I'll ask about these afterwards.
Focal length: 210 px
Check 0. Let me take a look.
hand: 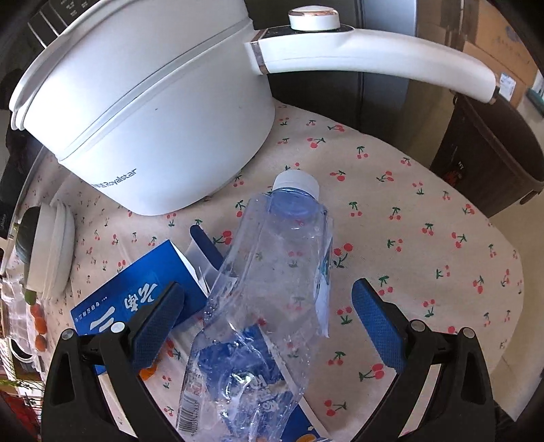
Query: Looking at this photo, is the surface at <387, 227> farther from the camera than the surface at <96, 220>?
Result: no
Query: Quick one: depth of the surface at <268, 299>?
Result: 8.9 cm
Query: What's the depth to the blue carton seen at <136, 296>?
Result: 10.8 cm
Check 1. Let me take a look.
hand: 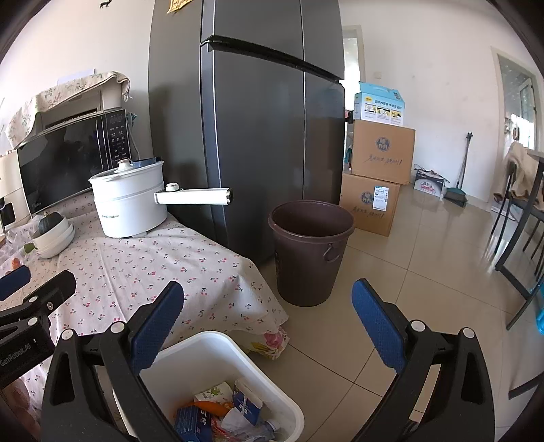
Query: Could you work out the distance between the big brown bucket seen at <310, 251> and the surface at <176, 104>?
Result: 65.0 cm
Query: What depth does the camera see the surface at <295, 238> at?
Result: 51.5 cm
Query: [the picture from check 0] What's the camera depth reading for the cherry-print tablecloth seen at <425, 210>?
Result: 12.8 cm
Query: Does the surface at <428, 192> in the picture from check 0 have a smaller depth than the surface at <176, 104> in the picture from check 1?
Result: yes
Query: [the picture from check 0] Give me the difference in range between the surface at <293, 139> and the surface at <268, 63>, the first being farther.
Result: 6.8 cm
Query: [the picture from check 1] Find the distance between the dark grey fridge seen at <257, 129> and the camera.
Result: 59.3 cm
